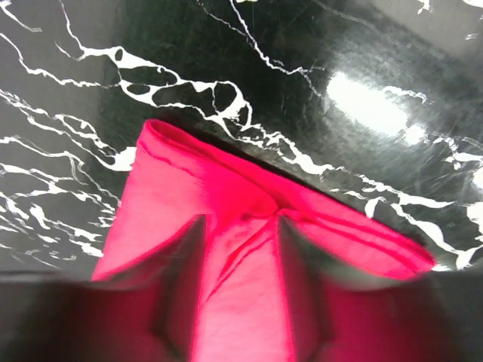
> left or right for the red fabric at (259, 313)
Right
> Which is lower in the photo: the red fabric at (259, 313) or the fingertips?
The red fabric at (259, 313)
